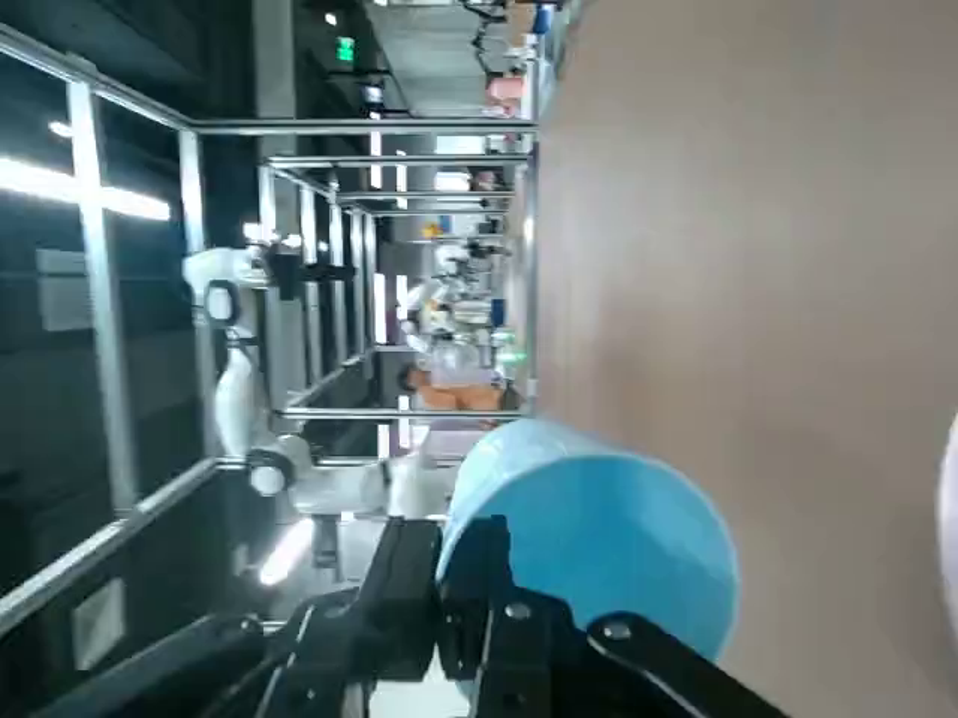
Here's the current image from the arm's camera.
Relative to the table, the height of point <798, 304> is 0.0 cm.
